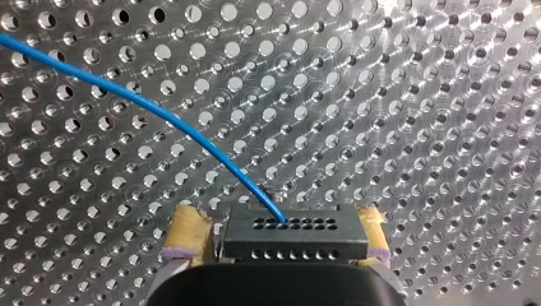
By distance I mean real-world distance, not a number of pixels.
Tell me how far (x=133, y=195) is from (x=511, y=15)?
258mm

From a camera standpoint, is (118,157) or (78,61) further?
(118,157)

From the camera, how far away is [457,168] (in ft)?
0.861

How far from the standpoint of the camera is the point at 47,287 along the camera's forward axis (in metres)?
0.277

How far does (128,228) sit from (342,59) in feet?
0.589

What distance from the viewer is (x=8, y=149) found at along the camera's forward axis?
0.778 ft

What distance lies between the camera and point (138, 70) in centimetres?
22.5

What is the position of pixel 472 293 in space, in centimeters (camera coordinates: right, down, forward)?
(15.8, 10.3, 30.4)

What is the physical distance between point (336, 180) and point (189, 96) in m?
0.110

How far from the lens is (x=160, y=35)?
8.59 inches

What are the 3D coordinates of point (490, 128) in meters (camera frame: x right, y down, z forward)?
(0.143, -0.023, 0.253)

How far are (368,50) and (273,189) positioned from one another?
10.6 centimetres

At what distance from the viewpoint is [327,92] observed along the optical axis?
0.777ft

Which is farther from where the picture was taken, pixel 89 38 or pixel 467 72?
pixel 467 72

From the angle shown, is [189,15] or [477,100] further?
[477,100]

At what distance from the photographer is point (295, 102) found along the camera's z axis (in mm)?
238

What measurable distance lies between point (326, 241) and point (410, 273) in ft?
0.692

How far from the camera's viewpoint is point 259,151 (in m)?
0.248

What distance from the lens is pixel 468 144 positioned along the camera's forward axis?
0.840 ft

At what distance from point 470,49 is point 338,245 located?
182mm

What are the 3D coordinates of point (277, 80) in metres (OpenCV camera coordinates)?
(0.003, -0.050, 0.232)
